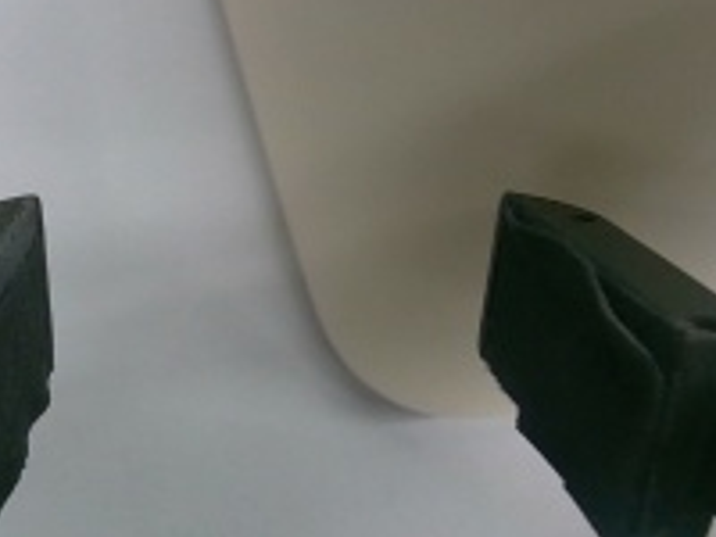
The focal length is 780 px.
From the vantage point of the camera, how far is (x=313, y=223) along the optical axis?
19.6 centimetres

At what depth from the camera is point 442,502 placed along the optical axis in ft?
0.608

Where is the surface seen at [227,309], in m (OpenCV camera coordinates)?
(-0.033, 0.010, 0.190)

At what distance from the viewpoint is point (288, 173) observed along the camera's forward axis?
0.203 m

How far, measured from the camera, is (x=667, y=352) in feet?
0.266

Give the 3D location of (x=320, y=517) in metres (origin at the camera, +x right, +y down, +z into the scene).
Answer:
(-0.009, 0.056, 0.175)

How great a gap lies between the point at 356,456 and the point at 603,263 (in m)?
0.105

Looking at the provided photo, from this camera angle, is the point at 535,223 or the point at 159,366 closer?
the point at 535,223

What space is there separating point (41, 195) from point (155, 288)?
39mm

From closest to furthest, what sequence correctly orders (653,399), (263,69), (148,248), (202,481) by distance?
(653,399) → (202,481) → (148,248) → (263,69)

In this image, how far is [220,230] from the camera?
0.652 feet

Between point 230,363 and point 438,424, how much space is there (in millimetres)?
52

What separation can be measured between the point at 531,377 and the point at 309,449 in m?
0.091

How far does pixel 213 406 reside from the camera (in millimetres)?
178

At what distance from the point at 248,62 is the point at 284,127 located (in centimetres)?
2.6

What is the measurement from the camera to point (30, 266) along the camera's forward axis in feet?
0.300

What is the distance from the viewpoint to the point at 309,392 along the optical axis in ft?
0.614

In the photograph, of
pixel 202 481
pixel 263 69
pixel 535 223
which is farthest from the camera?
pixel 263 69

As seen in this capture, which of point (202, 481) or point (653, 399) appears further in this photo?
point (202, 481)

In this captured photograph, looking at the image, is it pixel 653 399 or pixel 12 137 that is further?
pixel 12 137

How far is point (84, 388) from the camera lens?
17.0 cm

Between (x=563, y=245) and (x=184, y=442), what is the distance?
108 millimetres

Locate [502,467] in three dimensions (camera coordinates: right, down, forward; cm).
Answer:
(3.3, 4.8, 19.4)
